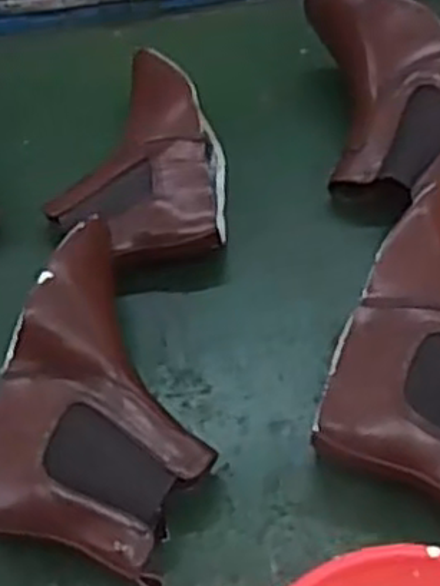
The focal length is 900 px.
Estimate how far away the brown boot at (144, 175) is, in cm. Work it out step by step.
Endpoints: (138, 50), (138, 265)
Actual size ≈ 20.1 cm
Size in the image = 265 - 50 = 215 px
Distance from the camera = focal length * actual size / size in the image = 900 * 20.1 / 215 = 84.1 cm
